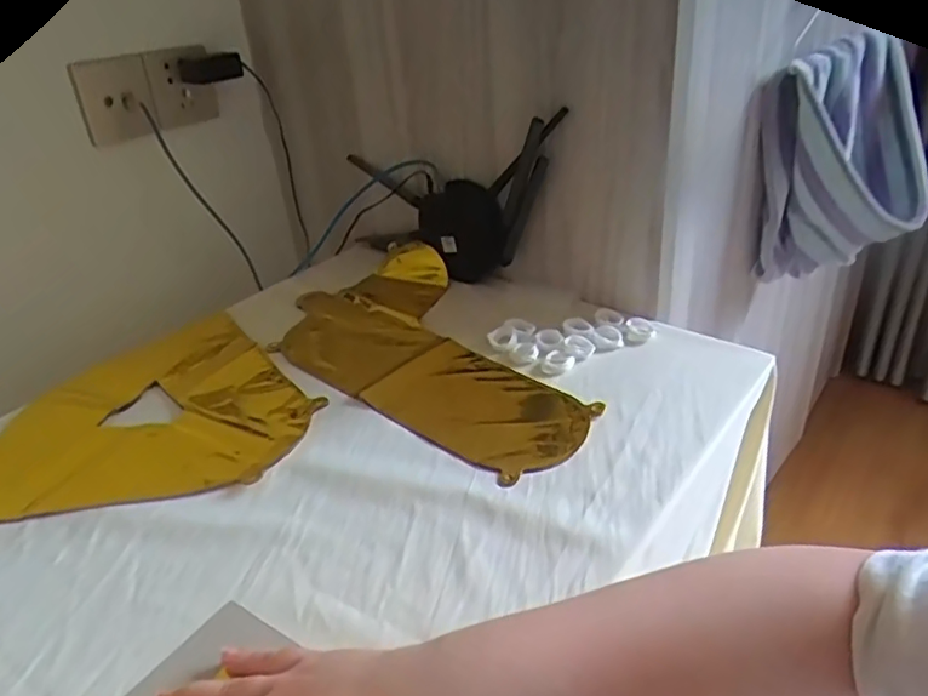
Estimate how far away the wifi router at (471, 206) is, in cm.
80.2
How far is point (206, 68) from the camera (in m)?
0.849
